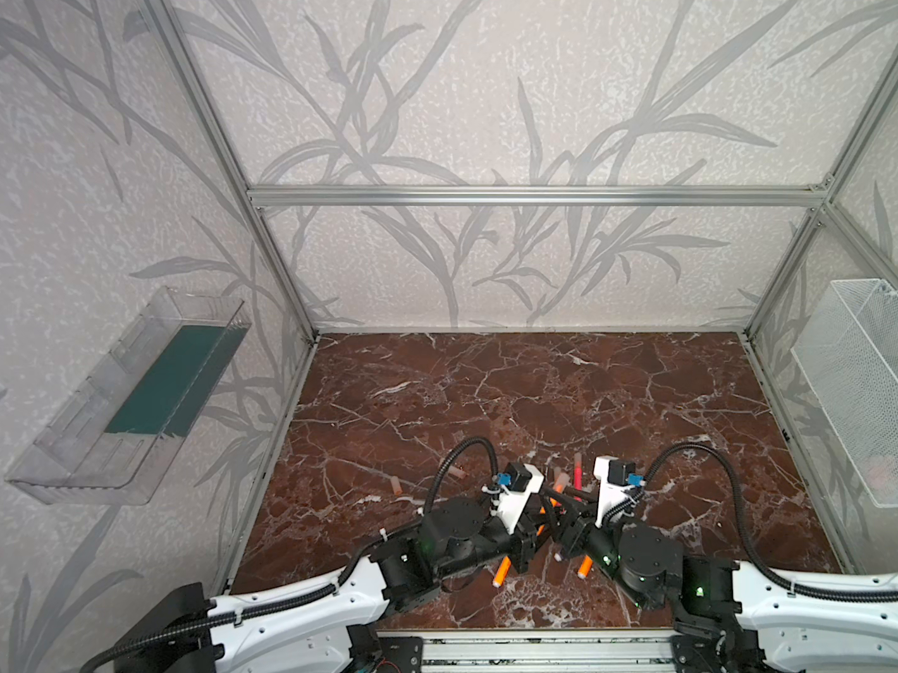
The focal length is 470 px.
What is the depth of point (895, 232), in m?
0.83
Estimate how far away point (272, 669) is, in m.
0.53
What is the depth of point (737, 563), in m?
0.55
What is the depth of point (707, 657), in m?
0.75
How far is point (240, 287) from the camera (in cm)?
98.4
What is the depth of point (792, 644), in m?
0.60
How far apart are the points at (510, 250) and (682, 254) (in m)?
0.41
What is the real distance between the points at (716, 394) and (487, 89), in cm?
82.2
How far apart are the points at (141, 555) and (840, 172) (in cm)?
141.1
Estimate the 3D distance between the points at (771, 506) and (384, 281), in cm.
99.7
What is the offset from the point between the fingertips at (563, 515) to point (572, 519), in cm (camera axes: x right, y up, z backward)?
0.2, 2.0, 8.3
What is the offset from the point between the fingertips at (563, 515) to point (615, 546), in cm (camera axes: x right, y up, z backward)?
5.4, -0.7, 10.8
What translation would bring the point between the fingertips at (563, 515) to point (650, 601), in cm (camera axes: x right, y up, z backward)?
8.8, -5.9, 14.8
